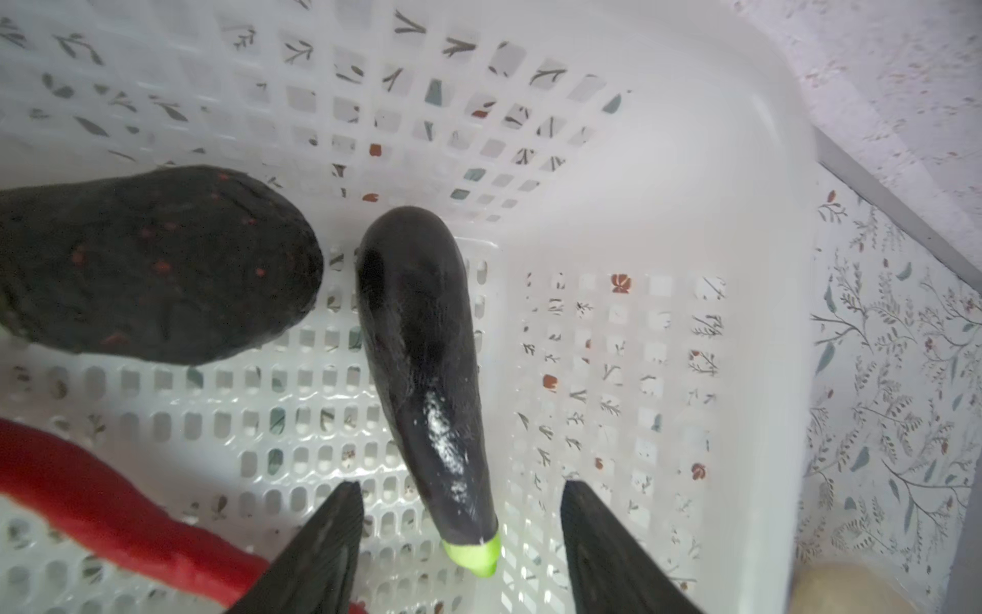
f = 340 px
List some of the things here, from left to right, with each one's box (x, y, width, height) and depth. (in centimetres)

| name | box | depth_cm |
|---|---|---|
| white plastic basket | [0, 0, 812, 614] | 10.7 |
| dark purple eggplant | [0, 166, 323, 199] | 8.3 |
| red chili pepper | [0, 420, 269, 186] | 10.4 |
| dark purple eggplant | [357, 207, 143, 370] | 11.6 |

